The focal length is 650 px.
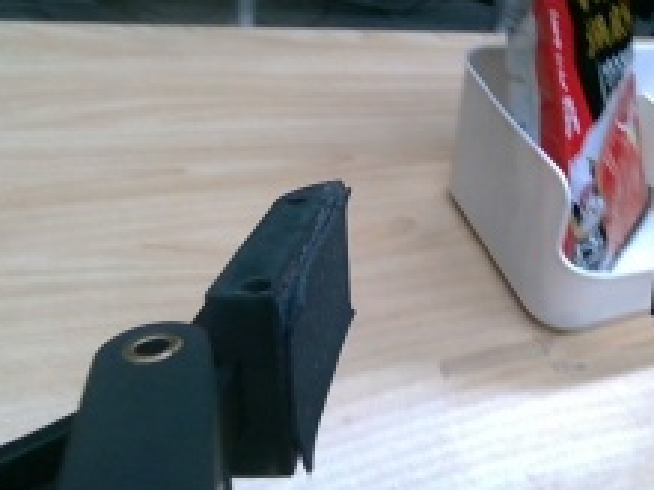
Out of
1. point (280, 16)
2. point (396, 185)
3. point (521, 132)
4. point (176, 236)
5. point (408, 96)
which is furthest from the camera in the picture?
point (280, 16)

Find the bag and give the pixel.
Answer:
[584, 69]

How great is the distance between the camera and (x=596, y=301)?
29.3 cm

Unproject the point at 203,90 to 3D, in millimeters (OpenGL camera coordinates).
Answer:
(-79, 102, -440)

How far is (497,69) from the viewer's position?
1.126 ft

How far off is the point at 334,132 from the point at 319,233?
344 millimetres

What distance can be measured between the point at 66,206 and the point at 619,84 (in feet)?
0.96

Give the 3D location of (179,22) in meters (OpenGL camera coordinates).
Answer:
(-0.402, 0.624, -1.858)

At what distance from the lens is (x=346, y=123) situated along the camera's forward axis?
1.425 ft

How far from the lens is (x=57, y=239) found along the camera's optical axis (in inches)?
13.05

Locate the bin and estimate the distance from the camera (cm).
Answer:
(512, 215), 30.8 cm

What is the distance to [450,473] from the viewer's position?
0.26 meters

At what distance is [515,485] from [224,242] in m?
0.18

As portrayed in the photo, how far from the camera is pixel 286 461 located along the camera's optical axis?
0.263ft

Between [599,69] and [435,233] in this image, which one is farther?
[435,233]

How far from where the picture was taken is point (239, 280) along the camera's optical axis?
0.251 ft

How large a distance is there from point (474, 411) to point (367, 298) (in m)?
0.08

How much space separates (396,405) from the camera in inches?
11.06

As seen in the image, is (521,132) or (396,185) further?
(396,185)
